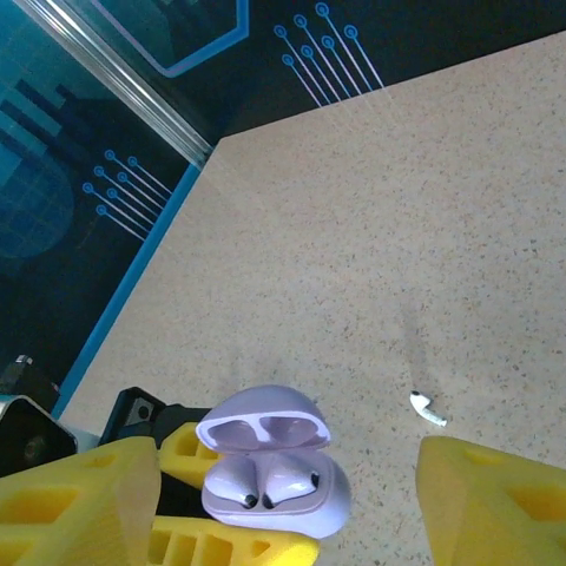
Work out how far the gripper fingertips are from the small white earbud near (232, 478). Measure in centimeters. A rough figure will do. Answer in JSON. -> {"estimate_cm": 6}
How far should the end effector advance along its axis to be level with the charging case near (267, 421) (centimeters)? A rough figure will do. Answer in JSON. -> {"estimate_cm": 5}
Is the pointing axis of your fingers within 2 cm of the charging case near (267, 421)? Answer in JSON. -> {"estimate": false}
